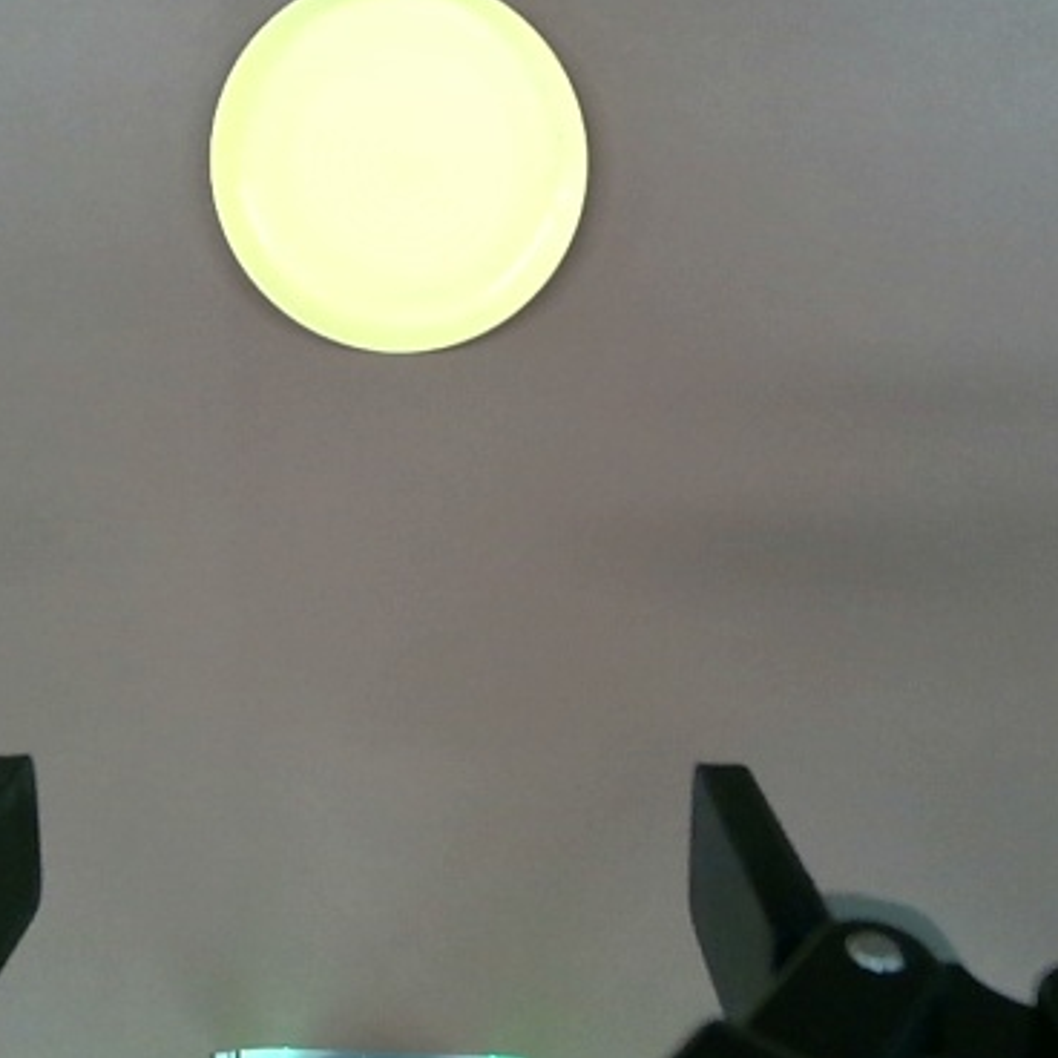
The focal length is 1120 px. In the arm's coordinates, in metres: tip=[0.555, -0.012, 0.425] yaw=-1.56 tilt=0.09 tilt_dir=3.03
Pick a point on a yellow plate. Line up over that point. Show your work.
Yellow plate: pixel (401, 150)
Going straight down, the gripper lands at: (430, 336)
Offset right in the picture ~ -0.014 m
Offset up in the picture ~ 0.093 m
Picture right, in the arm's axes = (cos(yaw), sin(yaw)) = (cos(-1.56), sin(-1.56)) = (0.011, -1.000)
Picture up, in the arm's axes = (-sin(yaw), cos(yaw)) = (1.000, 0.011)
Move = offset right * picture right + offset up * picture up = -0.014 * (0.011, -1.000) + 0.093 * (1.000, 0.011) = (0.093, 0.015) m
New position = tip + move = (0.555, -0.012) + (0.093, 0.015) = (0.648, 0.003) m
Length of the move = sqrt(0.093**2 + 0.015**2) = 0.094 m
Already lined up (within 0.02 m)? 0.094 >= 0.02, so no
